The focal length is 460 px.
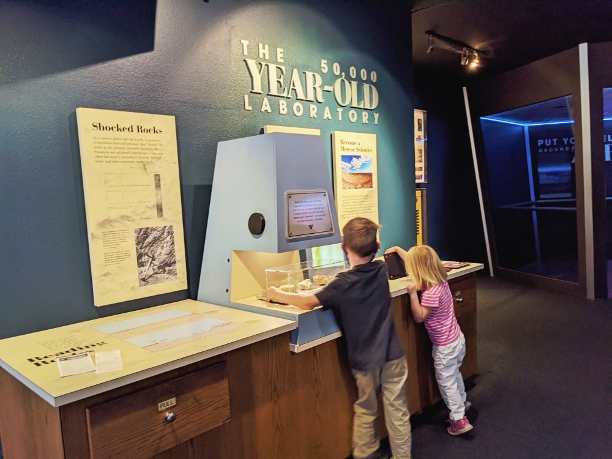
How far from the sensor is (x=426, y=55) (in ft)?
18.3

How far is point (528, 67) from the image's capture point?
5.75m

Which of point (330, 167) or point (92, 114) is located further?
point (330, 167)

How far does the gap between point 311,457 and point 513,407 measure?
156 centimetres

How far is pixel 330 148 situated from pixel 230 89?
2.75 feet

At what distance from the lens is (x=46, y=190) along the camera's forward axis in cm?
196

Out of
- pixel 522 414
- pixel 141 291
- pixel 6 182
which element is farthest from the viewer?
pixel 522 414

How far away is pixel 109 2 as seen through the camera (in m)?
2.12

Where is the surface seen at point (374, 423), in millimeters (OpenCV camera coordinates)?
(337, 956, 2266)

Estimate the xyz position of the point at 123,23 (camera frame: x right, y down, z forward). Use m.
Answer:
(-0.86, -0.97, 2.16)

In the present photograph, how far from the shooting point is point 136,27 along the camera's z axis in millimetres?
2207

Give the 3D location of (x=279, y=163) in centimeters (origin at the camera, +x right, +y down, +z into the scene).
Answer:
(-12, -30, 207)

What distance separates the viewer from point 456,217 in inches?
288

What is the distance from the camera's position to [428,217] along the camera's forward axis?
676cm

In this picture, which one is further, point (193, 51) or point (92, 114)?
point (193, 51)

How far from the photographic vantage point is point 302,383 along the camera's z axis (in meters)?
2.03

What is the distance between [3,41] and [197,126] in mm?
897

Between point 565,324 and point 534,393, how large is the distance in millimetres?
1830

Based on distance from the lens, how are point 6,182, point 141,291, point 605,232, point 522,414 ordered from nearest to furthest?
point 6,182 → point 141,291 → point 522,414 → point 605,232

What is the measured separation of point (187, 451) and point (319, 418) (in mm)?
687

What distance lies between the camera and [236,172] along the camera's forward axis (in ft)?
7.44

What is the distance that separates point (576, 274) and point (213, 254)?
532cm

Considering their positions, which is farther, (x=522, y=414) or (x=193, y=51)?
(x=522, y=414)
